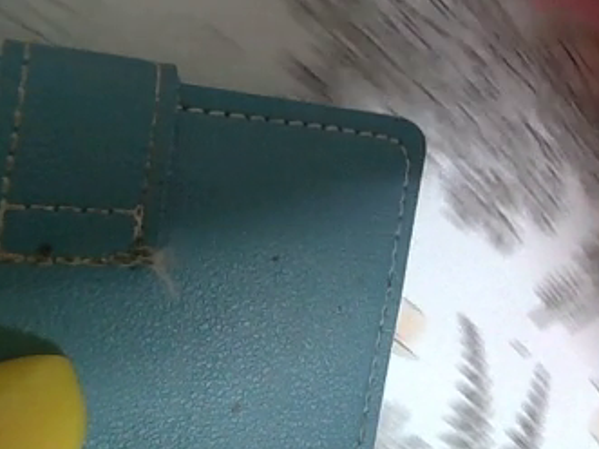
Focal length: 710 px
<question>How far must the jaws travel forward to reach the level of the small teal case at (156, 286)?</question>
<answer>The forward distance from the fingertips along the gripper's axis to the small teal case at (156, 286) is 0.8 centimetres.</answer>
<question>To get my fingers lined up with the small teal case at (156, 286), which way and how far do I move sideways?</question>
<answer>The lateral move that lines the hand up with the small teal case at (156, 286) is 3.5 centimetres to the left.</answer>
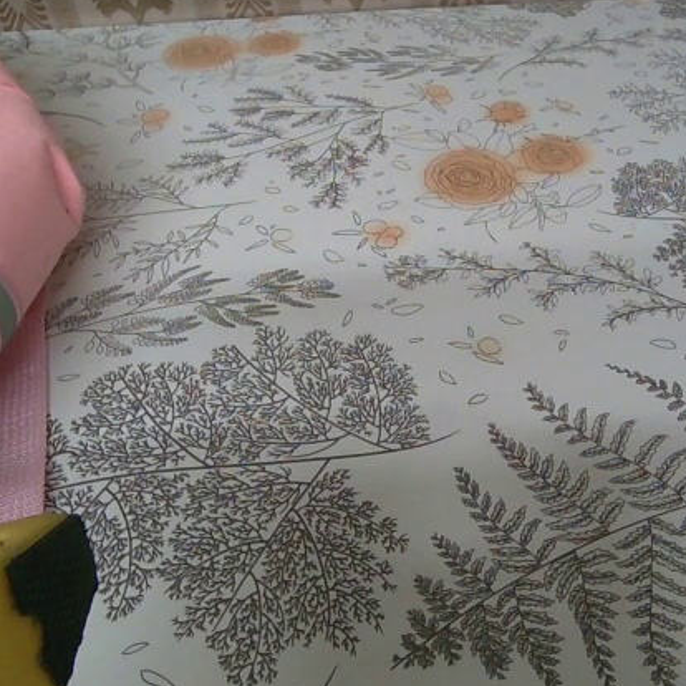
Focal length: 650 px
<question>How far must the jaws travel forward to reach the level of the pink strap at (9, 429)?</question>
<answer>The forward distance from the fingertips along the gripper's axis to the pink strap at (9, 429) is 9.1 centimetres.</answer>
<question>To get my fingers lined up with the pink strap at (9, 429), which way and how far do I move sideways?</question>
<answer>The lateral move that lines the hand up with the pink strap at (9, 429) is 12.0 centimetres to the left.</answer>
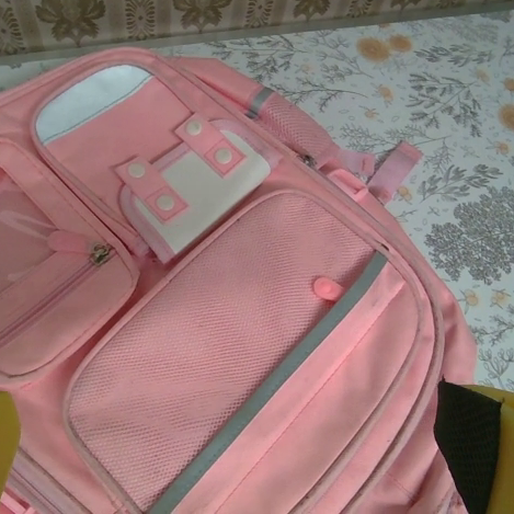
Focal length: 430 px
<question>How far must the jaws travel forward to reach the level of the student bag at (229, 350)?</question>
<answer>The forward distance from the fingertips along the gripper's axis to the student bag at (229, 350) is 14.8 centimetres.</answer>
